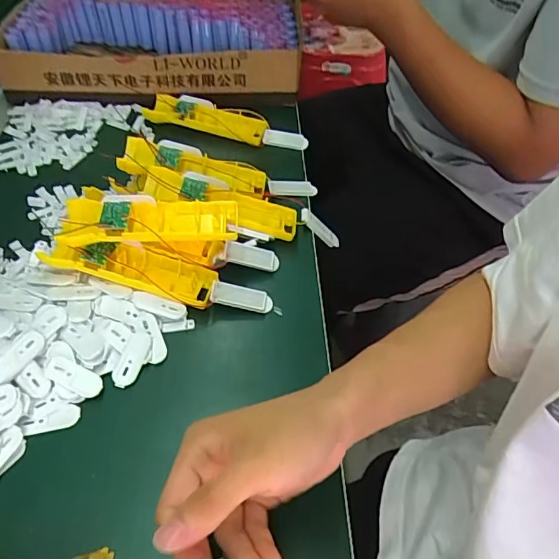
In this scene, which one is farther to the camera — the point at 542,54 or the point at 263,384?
the point at 542,54

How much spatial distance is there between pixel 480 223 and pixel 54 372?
0.602m

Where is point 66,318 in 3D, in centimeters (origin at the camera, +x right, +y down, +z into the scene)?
(-18.1, 3.3, 41.7)

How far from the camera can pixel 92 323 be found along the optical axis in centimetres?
42.0

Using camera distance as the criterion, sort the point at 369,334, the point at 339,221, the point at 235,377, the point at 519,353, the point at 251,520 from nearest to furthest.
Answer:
the point at 251,520 → the point at 519,353 → the point at 235,377 → the point at 339,221 → the point at 369,334

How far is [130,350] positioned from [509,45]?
516mm

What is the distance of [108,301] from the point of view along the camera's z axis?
43.8cm

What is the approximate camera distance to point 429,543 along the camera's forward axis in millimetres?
417

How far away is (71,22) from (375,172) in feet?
1.635

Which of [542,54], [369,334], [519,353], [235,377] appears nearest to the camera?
[519,353]

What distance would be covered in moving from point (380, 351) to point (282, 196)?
26.7 cm

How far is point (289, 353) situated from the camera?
44.5 cm

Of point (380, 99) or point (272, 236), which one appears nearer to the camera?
point (272, 236)

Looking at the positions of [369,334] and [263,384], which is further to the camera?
[369,334]

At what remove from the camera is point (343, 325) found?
38.44 inches

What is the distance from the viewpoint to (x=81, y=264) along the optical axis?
0.442 m

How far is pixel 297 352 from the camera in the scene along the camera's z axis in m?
0.447

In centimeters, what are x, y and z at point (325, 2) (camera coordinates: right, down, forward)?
(5.1, -30.7, 54.2)

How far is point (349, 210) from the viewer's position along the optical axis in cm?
75.2

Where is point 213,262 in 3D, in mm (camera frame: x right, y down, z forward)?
(-63, -17, 467)

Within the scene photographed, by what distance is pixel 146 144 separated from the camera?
51.7cm

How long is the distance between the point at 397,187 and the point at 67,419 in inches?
21.49

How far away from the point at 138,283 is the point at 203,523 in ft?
0.828
